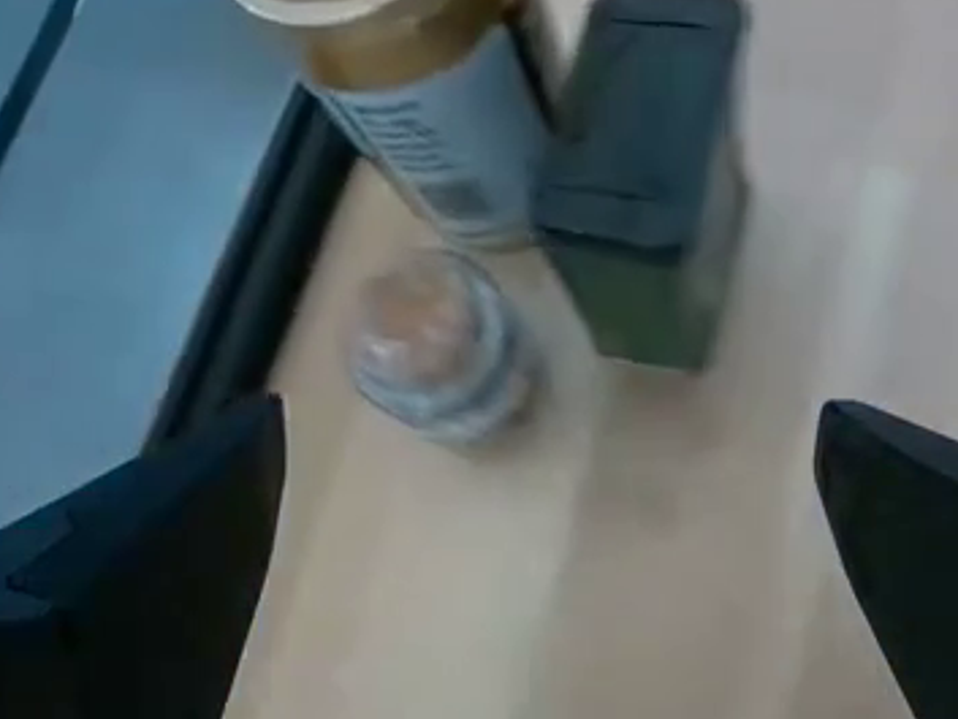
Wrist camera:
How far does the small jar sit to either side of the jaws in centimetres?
1.1 cm to the left
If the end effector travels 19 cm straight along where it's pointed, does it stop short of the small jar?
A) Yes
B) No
B
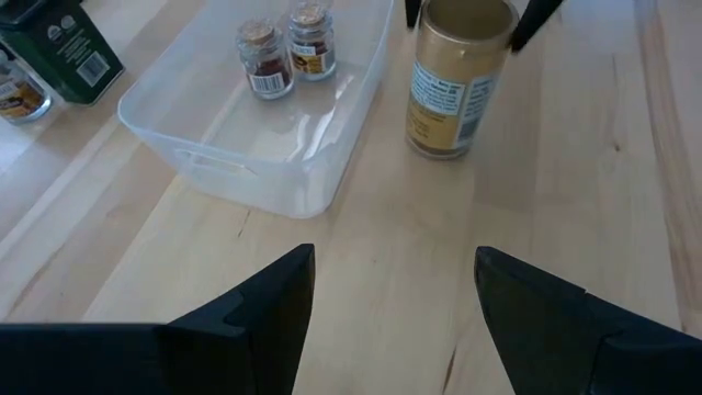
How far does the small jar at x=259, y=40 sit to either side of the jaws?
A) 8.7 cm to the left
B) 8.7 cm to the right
A
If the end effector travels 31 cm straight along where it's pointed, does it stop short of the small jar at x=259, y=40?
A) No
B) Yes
A
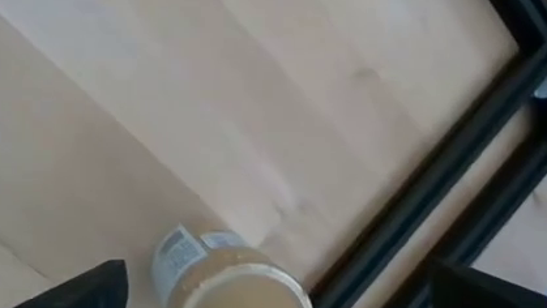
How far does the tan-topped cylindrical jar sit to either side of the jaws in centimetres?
1.2 cm to the left
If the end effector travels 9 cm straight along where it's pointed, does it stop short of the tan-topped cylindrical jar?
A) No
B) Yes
A
